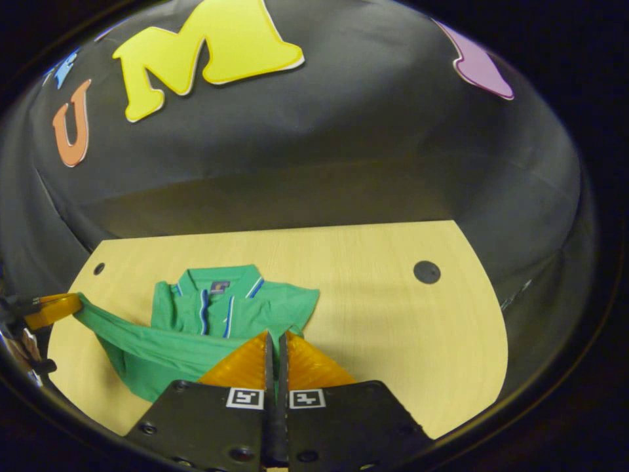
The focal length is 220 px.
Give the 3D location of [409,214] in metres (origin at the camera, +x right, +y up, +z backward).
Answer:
(0.200, 0.050, -0.404)

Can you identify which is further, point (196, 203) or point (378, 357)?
point (196, 203)

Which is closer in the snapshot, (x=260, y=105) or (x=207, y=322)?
(x=260, y=105)

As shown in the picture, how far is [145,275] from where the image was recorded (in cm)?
35.7

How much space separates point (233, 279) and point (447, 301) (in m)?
0.381

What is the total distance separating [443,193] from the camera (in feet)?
1.136

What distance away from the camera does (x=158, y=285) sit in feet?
1.030

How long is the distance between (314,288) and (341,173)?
21.4 cm

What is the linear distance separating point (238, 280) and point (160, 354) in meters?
0.204

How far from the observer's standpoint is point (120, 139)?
238mm

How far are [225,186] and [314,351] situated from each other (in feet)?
1.076

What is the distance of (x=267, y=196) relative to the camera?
36.1 centimetres

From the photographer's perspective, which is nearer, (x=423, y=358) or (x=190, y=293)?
(x=423, y=358)

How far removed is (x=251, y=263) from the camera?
1.250 feet

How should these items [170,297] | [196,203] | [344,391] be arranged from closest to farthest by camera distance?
[344,391] → [170,297] → [196,203]

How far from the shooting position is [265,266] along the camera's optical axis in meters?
0.375

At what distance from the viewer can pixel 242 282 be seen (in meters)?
0.338

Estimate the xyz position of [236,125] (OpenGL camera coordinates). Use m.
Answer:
(-0.105, 0.185, -0.251)

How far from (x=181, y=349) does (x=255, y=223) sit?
315mm

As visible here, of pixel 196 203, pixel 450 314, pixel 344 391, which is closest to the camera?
pixel 344 391

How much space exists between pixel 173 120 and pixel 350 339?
0.473 m

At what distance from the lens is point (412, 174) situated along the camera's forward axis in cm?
31.5

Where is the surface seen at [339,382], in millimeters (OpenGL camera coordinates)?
(16, -77, -75)
